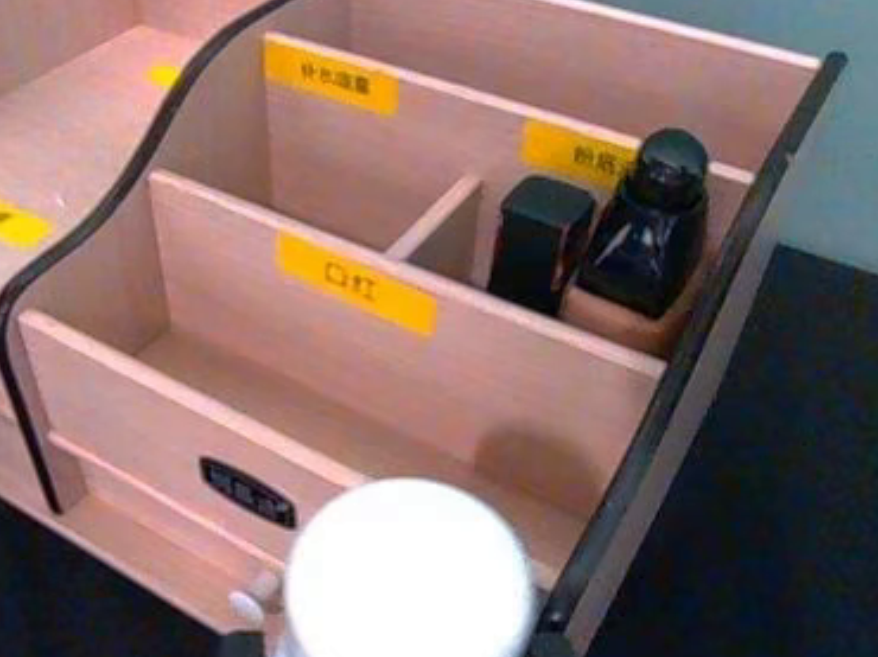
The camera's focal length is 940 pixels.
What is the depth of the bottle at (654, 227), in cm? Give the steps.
Physical span ~ 4.2 cm
Endpoints: (618, 302), (698, 140)
Apparent span = sqrt((698 - 618)**2 + (302 - 140)**2) = 181 px
Distance = focal length * physical span / apparent span = 940 * 4.2 / 181 = 21.8 cm
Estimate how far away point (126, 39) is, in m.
0.392
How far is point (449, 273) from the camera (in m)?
0.289
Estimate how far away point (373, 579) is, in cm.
12.4
